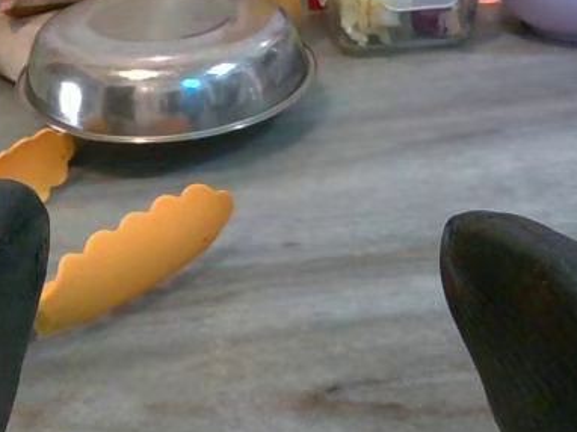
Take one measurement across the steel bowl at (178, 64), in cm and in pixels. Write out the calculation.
True size ≈ 15.6 cm
Endpoints: (29, 64), (314, 64)
Apparent size = 314 − 29 = 285 px
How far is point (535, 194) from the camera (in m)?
0.26
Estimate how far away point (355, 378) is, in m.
0.19
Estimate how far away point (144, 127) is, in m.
0.29
